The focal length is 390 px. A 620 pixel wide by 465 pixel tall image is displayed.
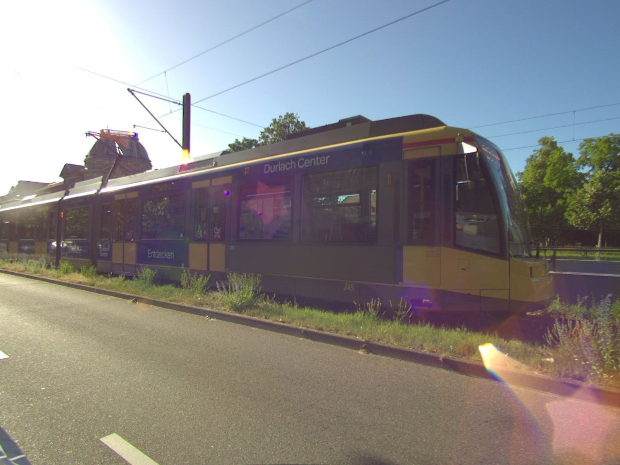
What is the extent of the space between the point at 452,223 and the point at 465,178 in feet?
2.87

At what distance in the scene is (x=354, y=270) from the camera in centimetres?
645

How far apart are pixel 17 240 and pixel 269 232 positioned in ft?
55.6

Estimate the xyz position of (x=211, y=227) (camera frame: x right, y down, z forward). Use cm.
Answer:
(-226, -11, 881)

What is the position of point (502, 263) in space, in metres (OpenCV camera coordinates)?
(2.91, 0.46, 6.02)

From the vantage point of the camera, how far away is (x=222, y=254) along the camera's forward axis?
27.9 feet

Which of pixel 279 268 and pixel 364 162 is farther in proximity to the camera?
pixel 279 268

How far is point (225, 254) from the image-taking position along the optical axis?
843 centimetres

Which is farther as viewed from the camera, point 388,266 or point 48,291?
point 48,291

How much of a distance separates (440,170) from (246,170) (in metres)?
4.09

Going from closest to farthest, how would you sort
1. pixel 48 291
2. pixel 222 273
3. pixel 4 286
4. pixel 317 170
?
1. pixel 317 170
2. pixel 222 273
3. pixel 48 291
4. pixel 4 286

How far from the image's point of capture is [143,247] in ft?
35.1

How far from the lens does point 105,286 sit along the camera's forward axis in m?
10.1

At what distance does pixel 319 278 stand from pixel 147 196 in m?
6.37

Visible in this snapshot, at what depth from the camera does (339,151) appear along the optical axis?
6747mm

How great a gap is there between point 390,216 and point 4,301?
899cm

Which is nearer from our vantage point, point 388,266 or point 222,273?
point 388,266

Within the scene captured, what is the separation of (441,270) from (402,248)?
644mm

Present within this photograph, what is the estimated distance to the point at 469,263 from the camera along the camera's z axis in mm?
5742

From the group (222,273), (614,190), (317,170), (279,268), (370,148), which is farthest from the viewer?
(614,190)

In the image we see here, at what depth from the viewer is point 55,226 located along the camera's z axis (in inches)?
594

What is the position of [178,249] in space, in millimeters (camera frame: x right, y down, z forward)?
(-3317, 416, 9608)

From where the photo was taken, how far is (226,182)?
8.54 metres
